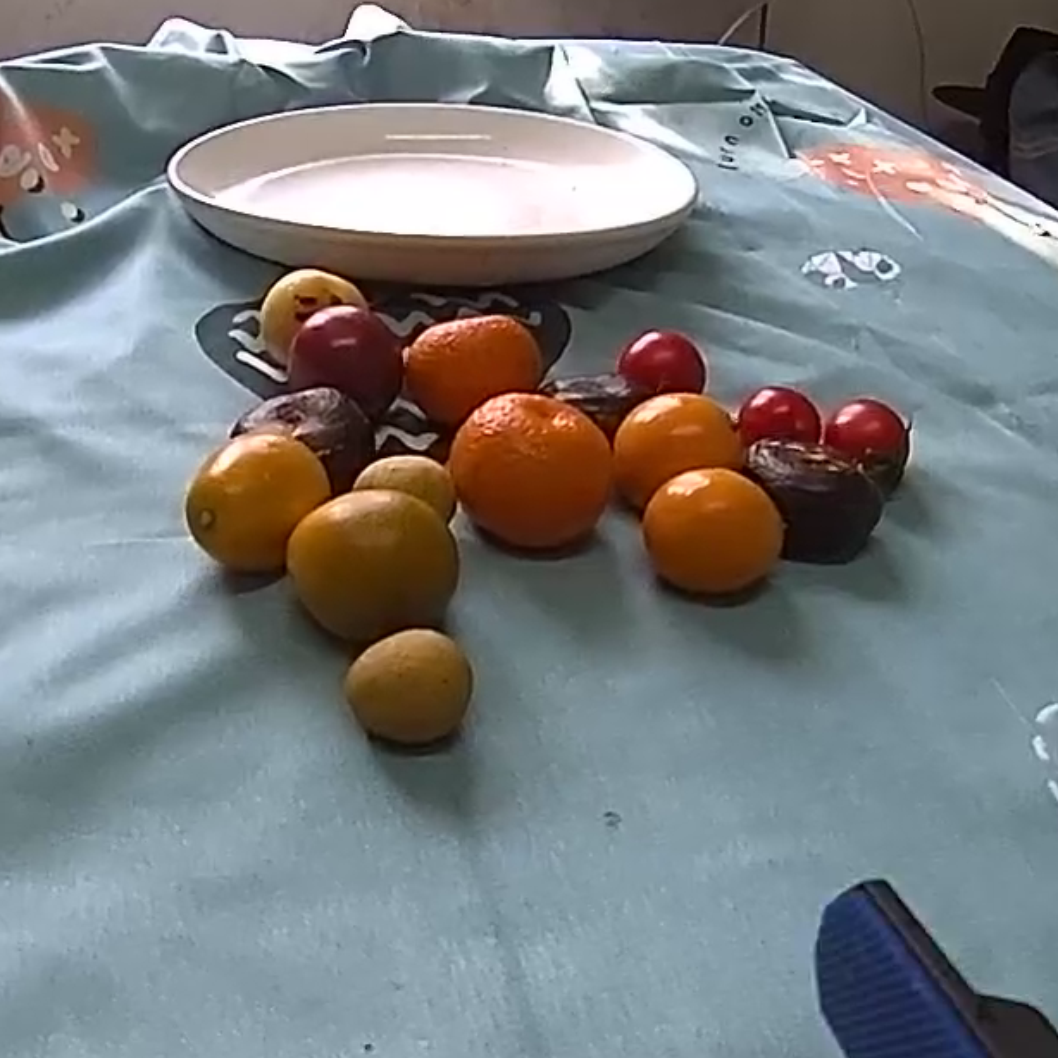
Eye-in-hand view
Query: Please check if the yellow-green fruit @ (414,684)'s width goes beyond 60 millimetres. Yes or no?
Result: No.
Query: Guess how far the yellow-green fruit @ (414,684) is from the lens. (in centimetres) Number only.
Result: 23.4
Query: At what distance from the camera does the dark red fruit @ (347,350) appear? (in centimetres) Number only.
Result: 33.9
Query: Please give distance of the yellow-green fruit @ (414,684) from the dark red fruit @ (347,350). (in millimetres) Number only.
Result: 145
